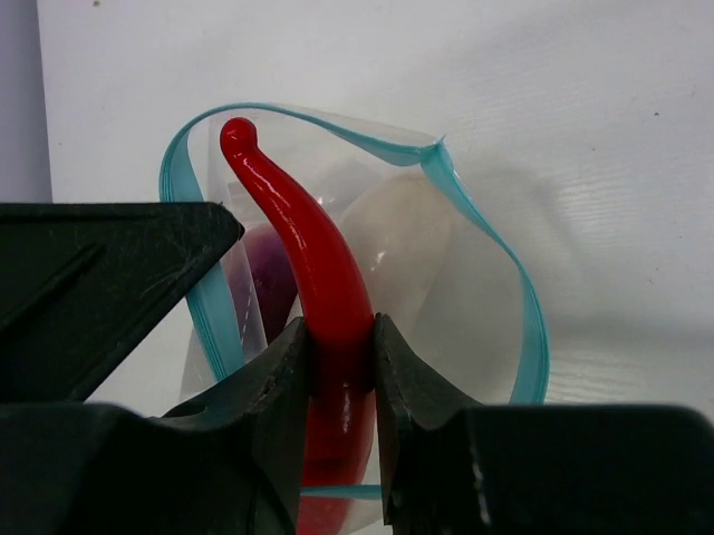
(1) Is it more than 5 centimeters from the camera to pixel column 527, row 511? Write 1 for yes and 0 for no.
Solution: 0
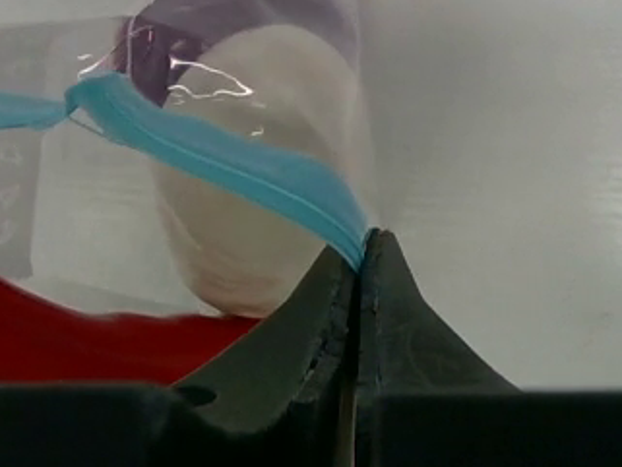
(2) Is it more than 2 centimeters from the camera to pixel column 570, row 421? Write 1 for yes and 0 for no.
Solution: 1
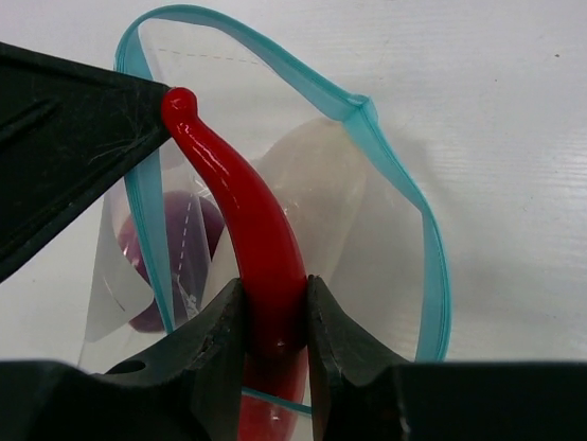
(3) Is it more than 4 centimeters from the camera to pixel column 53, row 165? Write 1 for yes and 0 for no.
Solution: 1
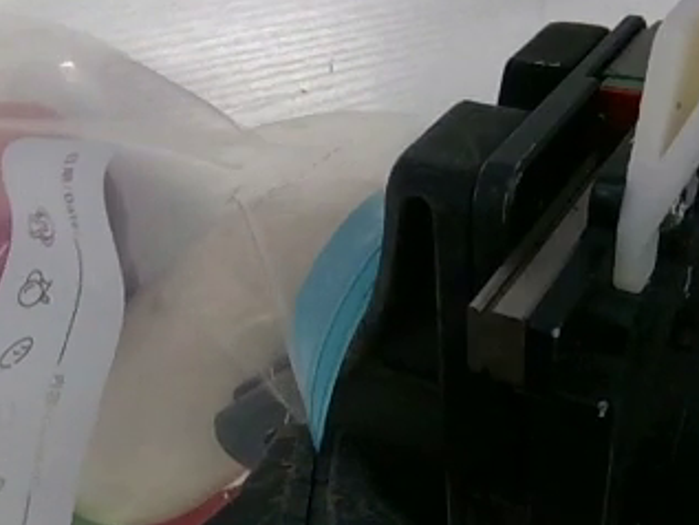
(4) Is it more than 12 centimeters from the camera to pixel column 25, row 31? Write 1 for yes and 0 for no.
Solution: 1
